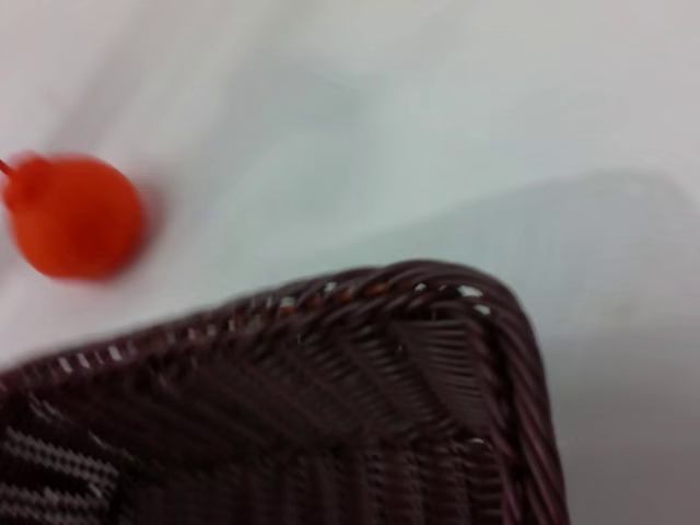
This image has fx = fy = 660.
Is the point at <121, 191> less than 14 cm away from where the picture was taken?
No.
